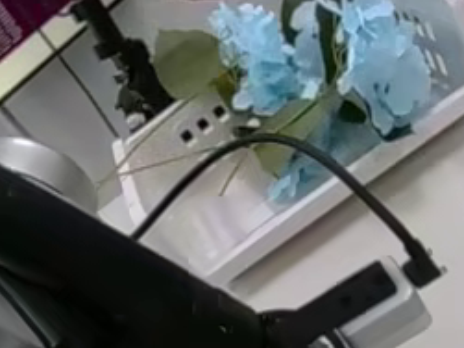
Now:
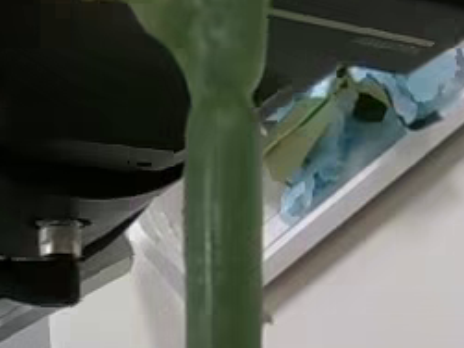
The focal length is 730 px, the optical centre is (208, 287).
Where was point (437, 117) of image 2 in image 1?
[409, 130]
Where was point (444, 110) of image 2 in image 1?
[417, 123]
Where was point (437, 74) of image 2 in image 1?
[413, 90]
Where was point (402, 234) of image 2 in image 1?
[372, 230]
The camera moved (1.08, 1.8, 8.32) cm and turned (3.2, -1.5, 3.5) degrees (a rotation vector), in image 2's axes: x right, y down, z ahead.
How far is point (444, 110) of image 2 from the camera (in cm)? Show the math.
Same point in image 1: (417, 123)
Lens distortion: small
Corrected for the turn = (417, 123) rotated by (-3.2, 1.5, -3.5) degrees = (426, 151)
Disparity in y = 151 - 110 = 41 px
Pixels from centre = 151 - 287 = -136 px
Depth = (focal length * move down - pixels from centre * move ahead) / disparity = (730 * 1.8 - (-136) * 8.32) / 41 = (1314 - (-1131.52)) / 41 = 2445.52 / 41 = 59.6 cm
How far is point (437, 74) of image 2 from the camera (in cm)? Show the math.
Same point in image 1: (413, 90)
Lens distortion: small
Corrected for the turn = (413, 90) rotated by (-3.2, 1.5, -3.5) degrees = (420, 119)
Disparity in y = 119 - 74 = 45 px
Pixels from centre = 119 - 287 = -168 px
Depth = (focal length * move down - pixels from centre * move ahead) / disparity = (730 * 1.8 - (-168) * 8.32) / 45 = (1314 - (-1397.76)) / 45 = 2711.76 / 45 = 60.3 cm
